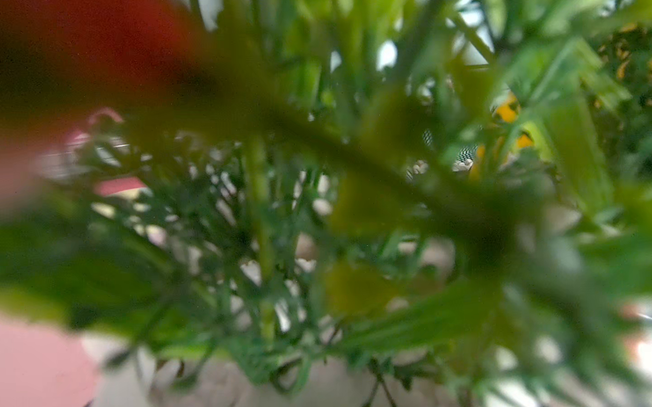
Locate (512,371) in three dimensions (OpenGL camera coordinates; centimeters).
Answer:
(2.7, -2.2, -4.6)

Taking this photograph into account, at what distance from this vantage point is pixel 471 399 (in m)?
0.07

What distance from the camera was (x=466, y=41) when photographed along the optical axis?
0.147 ft

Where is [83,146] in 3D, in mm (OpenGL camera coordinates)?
(-36, 8, -43)

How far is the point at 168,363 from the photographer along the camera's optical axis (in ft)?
0.29

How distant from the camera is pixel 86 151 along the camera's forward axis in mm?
43

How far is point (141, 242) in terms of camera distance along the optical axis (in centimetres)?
4.9

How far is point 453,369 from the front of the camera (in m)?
0.07

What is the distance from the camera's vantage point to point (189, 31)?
0.04 m

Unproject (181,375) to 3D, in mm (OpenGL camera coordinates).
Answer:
(-44, -49, -91)

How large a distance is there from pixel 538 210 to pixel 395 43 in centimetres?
2.9

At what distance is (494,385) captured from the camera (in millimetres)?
50

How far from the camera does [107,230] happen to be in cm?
4.7
